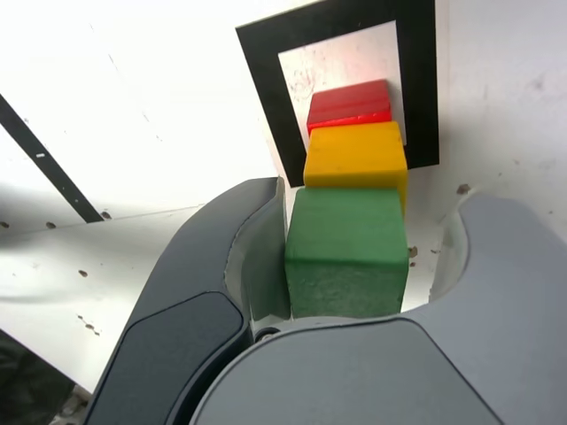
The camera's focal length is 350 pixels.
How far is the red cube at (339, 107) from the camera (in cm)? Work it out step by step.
Real span ≈ 4.0 cm
Opposite edges: (309, 112), (389, 99)
Apparent span = √((389 − 309)² + (112 − 99)²) = 81 px
Depth = focal length × real span ÷ apparent span = 350 × 4.0 ÷ 81 = 17.3 cm
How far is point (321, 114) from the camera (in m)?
0.175
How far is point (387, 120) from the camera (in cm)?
16.0
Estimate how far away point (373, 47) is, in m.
0.178
